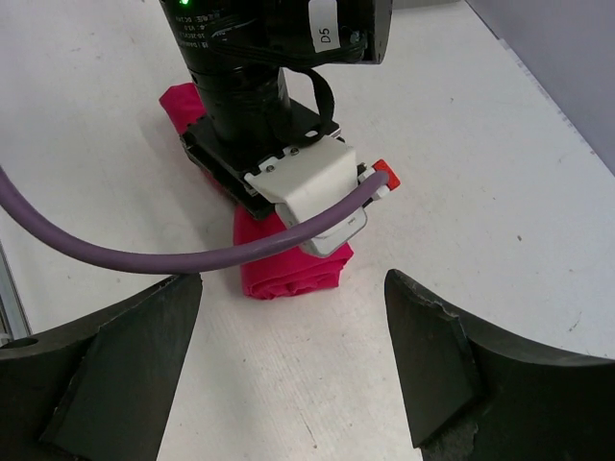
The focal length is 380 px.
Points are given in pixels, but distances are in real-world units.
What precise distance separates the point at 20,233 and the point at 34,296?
57mm

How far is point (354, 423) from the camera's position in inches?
12.54

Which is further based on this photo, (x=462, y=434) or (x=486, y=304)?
(x=486, y=304)

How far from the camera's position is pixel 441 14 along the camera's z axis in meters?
0.58

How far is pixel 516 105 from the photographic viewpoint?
54.2 centimetres

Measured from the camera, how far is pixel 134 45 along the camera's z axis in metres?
0.41

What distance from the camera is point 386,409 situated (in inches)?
12.98

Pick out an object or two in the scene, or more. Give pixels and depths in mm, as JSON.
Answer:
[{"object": "roll", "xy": [289, 271], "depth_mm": 300}]

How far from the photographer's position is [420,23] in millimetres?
558

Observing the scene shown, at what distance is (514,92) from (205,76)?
1.679 feet

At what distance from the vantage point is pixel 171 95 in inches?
12.82

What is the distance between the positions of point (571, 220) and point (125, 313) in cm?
54.7

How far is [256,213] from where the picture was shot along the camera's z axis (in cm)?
25.6

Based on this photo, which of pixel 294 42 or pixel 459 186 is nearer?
pixel 294 42

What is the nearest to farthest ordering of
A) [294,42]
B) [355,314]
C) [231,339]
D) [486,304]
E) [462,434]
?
[462,434]
[294,42]
[231,339]
[355,314]
[486,304]

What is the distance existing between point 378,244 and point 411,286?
0.28 m

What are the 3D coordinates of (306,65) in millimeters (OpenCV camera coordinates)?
(-1, -87, 191)

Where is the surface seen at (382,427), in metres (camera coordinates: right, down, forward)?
(0.065, 0.166, 0.323)
